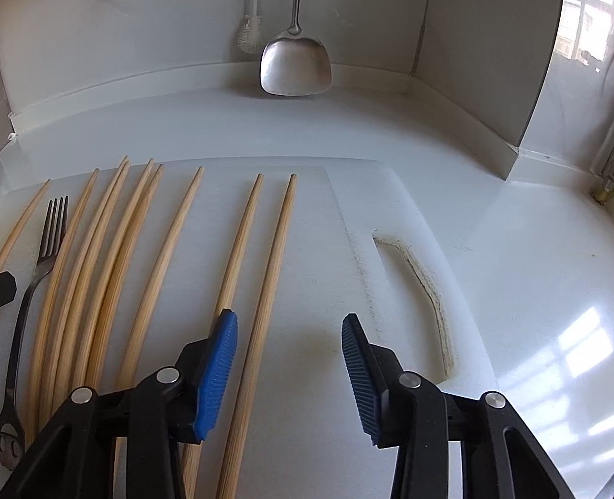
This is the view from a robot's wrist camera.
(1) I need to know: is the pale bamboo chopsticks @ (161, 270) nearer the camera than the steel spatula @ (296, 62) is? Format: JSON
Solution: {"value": true}
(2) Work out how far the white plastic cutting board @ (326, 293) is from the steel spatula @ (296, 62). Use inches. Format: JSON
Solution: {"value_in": 12.7}
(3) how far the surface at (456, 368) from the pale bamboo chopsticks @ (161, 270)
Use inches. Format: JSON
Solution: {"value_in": 6.2}
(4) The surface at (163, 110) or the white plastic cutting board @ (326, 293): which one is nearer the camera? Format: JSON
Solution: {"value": "white plastic cutting board @ (326, 293)"}
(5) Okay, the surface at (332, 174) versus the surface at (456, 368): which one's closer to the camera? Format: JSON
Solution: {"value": "surface at (456, 368)"}
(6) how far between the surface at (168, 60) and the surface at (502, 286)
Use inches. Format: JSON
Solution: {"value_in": 19.9}
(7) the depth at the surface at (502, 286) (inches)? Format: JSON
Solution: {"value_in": 6.9}
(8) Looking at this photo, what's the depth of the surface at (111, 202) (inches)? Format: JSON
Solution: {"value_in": 6.7}
